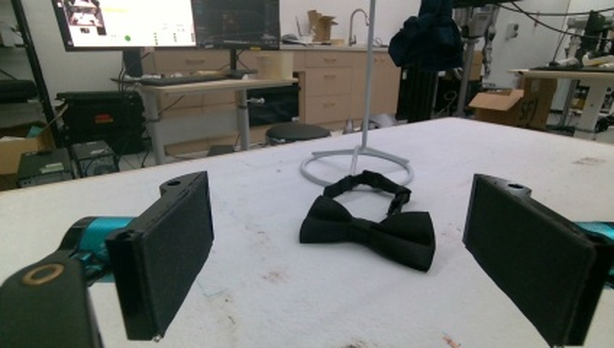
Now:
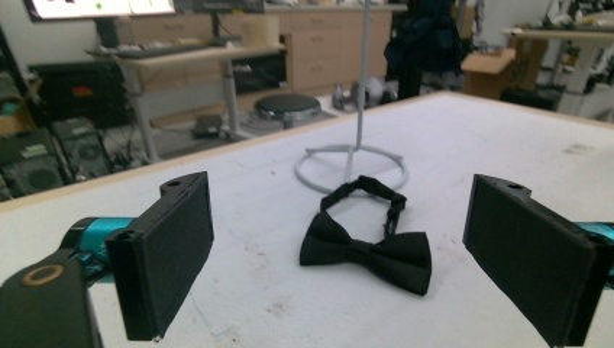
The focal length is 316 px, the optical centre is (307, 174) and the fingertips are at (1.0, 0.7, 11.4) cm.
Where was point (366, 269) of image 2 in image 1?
[367, 248]
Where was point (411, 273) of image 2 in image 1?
[414, 250]
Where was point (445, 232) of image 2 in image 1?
[450, 222]
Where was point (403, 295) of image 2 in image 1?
[405, 270]
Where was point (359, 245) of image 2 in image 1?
[361, 223]
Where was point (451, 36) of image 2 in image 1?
[452, 34]
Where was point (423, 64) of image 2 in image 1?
[427, 61]
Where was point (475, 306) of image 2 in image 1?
[481, 283]
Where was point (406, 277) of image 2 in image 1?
[408, 254]
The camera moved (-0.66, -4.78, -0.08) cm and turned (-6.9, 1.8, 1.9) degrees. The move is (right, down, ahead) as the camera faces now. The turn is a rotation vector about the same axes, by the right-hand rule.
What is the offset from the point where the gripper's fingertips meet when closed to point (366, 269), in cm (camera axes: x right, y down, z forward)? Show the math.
In image 1: (367, 248)
Lens distortion: small
With the camera's turn undone = (367, 248) rotated by (6.9, -1.8, -1.9) degrees = (357, 207)
Parallax in y = 207 - 269 = -62 px
Pixels from centre = 207 - 174 = 33 px
Depth = (focal length * move down - pixels from centre * move ahead) / parallax = (316 * (-4.78) - 33 * (-0.08)) / (-62) = (-1510.48 - (-2.64)) / (-62) = -1507.84 / (-62) = 24.3 cm
Right of the camera = (x - centre x) * depth / focal length = (366 - 307) * 24.3 / 316 = 4.5 cm
Down from the camera = (y - centre y) * depth / focal length = (269 - 174) * 24.3 / 316 = 7.3 cm
Offset = (right, down, depth) - fingertips = (4.5, 7.3, 24.3) - (1.0, 0.7, 11.4) = (3.5, 6.6, 12.9) cm
Between the fingers? no
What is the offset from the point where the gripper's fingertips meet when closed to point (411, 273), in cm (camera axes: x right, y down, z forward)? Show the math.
In image 1: (414, 250)
Lens distortion: small
With the camera's turn undone = (414, 250) rotated by (6.9, -1.8, -1.9) degrees = (403, 207)
Parallax in y = 207 - 273 = -66 px
Pixels from centre = 207 - 174 = 33 px
Depth = (focal length * move down - pixels from centre * move ahead) / parallax = (316 * (-4.78) - 33 * (-0.08)) / (-66) = (-1510.48 - (-2.64)) / (-66) = -1507.84 / (-66) = 22.8 cm
Right of the camera = (x - centre x) * depth / focal length = (411 - 307) * 22.8 / 316 = 7.5 cm
Down from the camera = (y - centre y) * depth / focal length = (273 - 174) * 22.8 / 316 = 7.1 cm
Offset = (right, down, depth) - fingertips = (7.5, 7.1, 22.8) - (1.0, 0.7, 11.4) = (6.5, 6.4, 11.4) cm
Between the fingers? no
